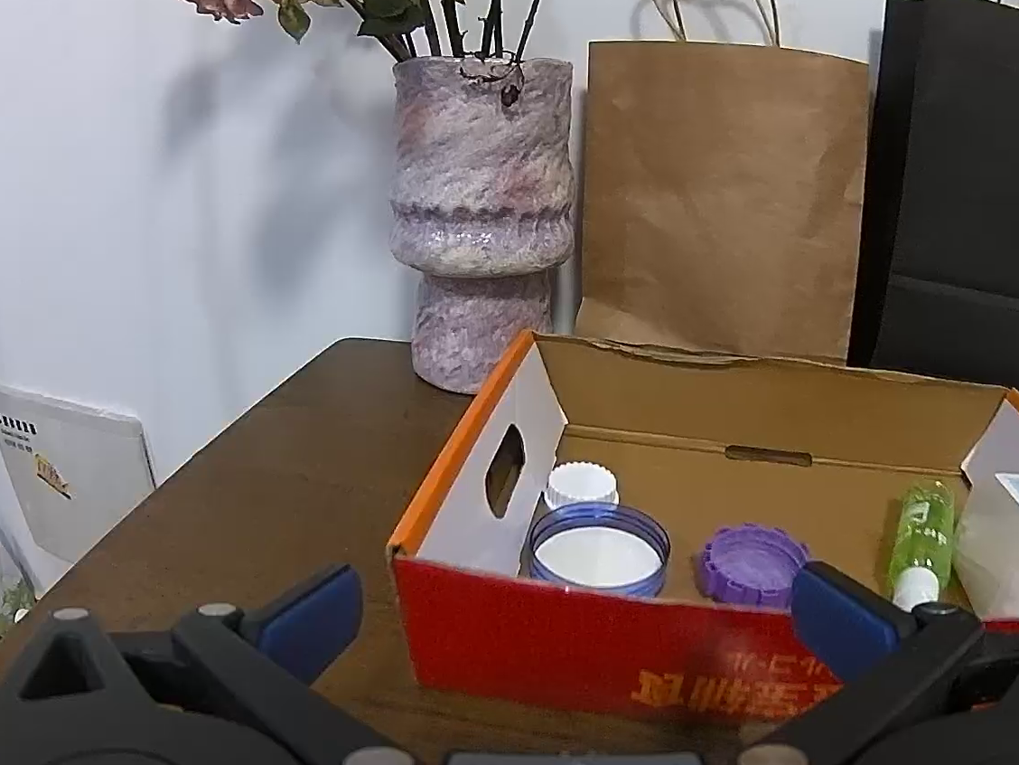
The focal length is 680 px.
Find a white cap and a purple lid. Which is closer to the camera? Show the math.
White cap: pixel (583, 484), depth: about 36.0 cm
Purple lid: pixel (751, 565), depth: about 29.8 cm
Comparison: 29.8 < 36.0
Answer: purple lid
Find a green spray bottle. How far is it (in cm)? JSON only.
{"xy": [921, 530], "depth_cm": 30.7}
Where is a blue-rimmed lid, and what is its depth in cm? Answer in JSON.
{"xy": [599, 552], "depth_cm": 32.8}
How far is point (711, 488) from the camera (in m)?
0.394
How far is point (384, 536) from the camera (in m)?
0.337
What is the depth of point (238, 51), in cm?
51.4
